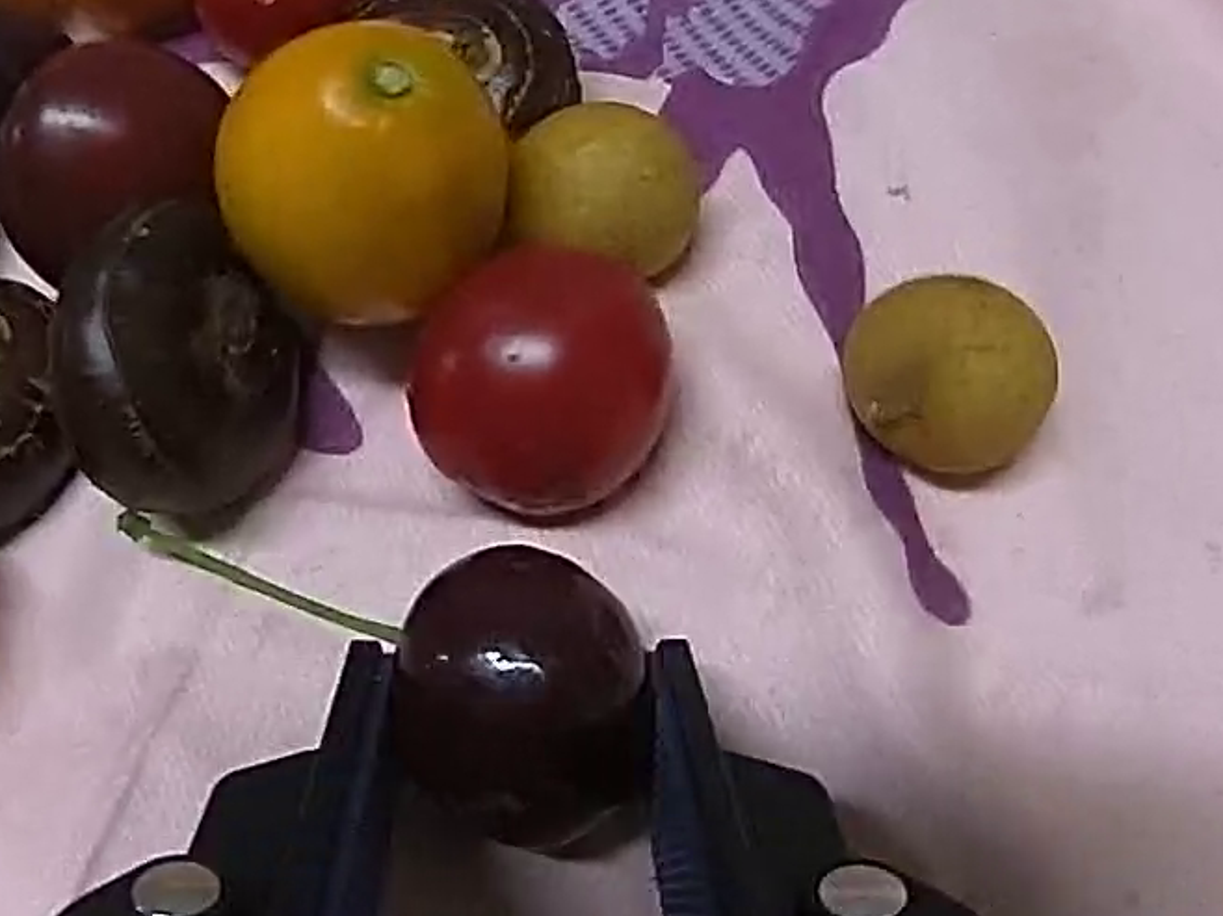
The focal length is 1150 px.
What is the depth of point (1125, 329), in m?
0.15
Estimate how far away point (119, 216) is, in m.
0.14
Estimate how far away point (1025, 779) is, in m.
0.12
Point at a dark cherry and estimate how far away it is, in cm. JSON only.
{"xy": [519, 669], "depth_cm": 10.9}
